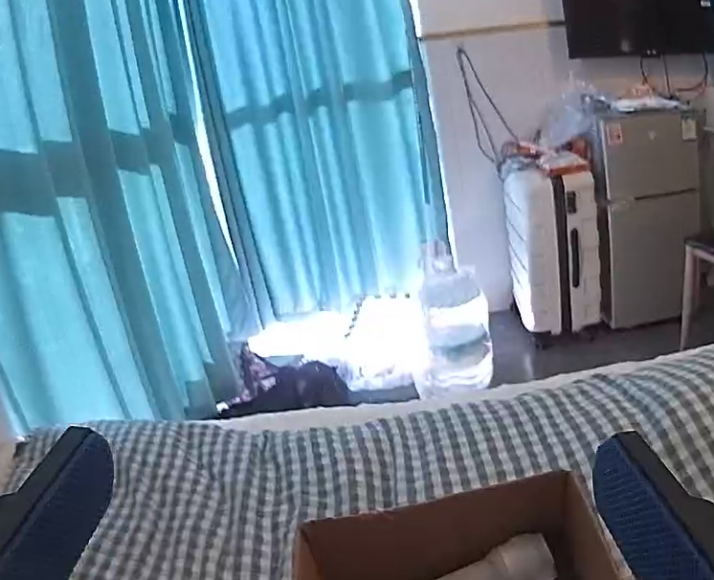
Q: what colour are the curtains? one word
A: Teal
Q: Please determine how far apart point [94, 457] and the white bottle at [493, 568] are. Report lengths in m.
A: 0.41 m
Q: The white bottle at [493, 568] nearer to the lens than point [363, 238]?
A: yes
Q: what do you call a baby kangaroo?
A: A joey
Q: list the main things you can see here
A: Curtains, a large clear water jug, a suitcase, a small fridge, a wall-mounted screen, checkered bedding and an open cardboard box.
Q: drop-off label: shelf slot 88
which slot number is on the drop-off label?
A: The drop-off label says slot 88.
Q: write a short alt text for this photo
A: A gripper's view over a checkered bed with an open cardboard box, facing a bright curtained window.
